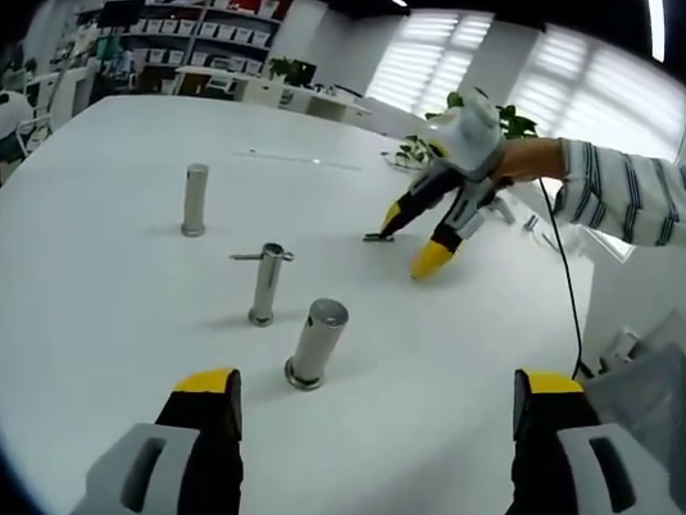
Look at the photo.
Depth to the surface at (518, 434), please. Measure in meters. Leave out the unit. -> 0.070
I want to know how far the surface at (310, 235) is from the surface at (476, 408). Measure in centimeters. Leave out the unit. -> 24.0
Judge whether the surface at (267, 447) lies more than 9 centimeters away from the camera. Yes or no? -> yes
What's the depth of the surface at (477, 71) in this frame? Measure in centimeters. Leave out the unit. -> 216.2
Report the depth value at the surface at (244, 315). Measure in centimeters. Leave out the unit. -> 18.6
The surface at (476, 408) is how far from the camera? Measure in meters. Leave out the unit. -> 0.177
